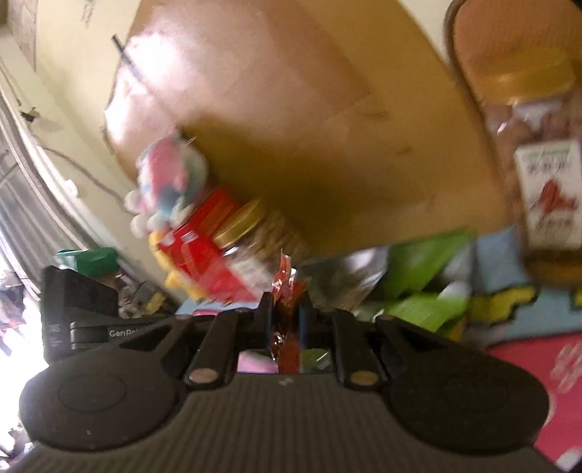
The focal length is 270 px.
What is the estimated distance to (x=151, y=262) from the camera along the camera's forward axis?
0.844 m

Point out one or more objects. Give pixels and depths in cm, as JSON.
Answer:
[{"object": "plush toy", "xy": [167, 186], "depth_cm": 42.3}]

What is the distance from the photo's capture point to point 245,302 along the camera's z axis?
0.517m

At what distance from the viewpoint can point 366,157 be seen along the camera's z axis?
0.337 m

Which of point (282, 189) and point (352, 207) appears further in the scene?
point (282, 189)

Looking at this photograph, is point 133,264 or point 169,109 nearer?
point 169,109

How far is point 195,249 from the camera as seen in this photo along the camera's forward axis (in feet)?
1.475

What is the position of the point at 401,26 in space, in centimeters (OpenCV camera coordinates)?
(11.7, -20.9, 19.4)

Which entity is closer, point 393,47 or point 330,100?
point 393,47

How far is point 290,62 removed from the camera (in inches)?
11.11

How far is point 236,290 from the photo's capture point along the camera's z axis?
503 millimetres

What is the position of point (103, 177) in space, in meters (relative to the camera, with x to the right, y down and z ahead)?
(-0.619, -0.193, 0.758)

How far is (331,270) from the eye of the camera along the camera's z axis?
27.9cm

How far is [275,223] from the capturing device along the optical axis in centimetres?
39.5

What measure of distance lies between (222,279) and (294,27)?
0.428 meters

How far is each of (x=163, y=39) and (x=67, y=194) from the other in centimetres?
79.2

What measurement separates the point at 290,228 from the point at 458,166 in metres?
0.260

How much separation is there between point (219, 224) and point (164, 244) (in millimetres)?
163
